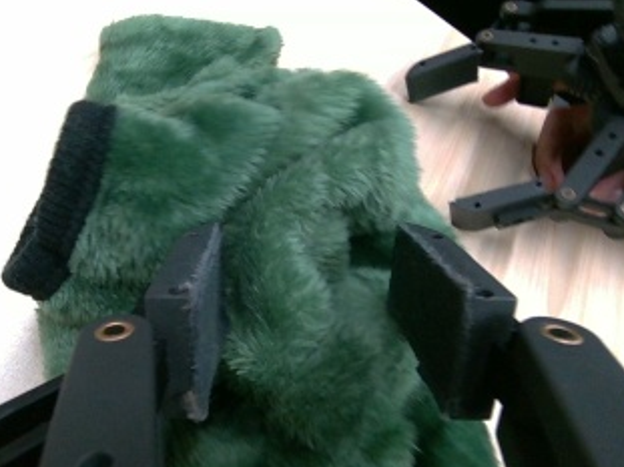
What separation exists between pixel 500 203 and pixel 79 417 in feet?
0.650

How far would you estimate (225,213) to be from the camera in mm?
102

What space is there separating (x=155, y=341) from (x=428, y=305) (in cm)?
5.0

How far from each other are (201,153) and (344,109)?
0.040m

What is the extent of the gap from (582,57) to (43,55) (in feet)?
0.808

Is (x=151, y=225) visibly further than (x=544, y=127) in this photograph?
No

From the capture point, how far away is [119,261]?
0.093 m

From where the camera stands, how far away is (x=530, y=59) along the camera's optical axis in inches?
9.34

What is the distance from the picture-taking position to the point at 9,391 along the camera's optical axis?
0.112 meters

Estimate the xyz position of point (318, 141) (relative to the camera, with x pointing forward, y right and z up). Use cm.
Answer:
(11.1, 0.1, 2.3)

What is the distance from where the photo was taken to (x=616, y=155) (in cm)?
20.0

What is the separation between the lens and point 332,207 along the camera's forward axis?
0.105 m

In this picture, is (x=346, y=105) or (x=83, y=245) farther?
(x=346, y=105)

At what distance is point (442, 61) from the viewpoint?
0.247 metres

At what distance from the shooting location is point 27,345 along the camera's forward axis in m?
0.120

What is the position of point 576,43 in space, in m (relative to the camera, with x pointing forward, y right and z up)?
(0.224, 0.129, 0.093)

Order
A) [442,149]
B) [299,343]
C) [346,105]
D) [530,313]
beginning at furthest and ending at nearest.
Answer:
[442,149] → [530,313] → [346,105] → [299,343]
